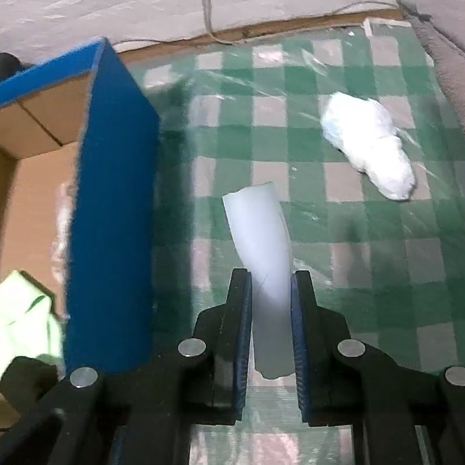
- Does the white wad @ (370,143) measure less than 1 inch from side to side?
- no
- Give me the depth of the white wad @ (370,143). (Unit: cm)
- 25.9 centimetres
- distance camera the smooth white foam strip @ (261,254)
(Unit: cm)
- 12.2 centimetres
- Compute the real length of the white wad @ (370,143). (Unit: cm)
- 9.7 centimetres
